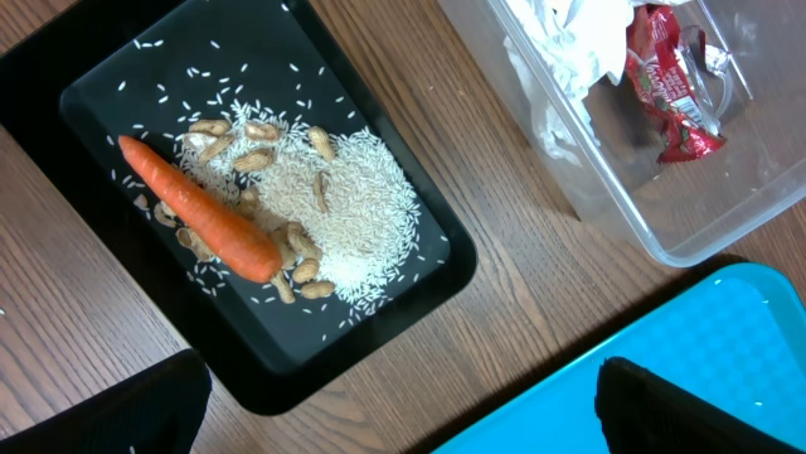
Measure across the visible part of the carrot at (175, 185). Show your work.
Physical size ≈ 13.5 cm
Edge pixels: (121, 136), (274, 274)
Size in pixels = √((274 − 121)² + (274 − 136)²) = 206 px
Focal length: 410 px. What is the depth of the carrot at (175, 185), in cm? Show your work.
Distance = focal length × physical size ÷ size in pixels = 410 × 13.5 ÷ 206 = 26.9 cm
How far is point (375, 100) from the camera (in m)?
0.270
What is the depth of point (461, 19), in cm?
27.8
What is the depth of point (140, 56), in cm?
27.2
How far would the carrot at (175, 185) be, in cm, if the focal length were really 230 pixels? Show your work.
Distance = focal length × physical size ÷ size in pixels = 230 × 13.5 ÷ 206 = 15.1 cm
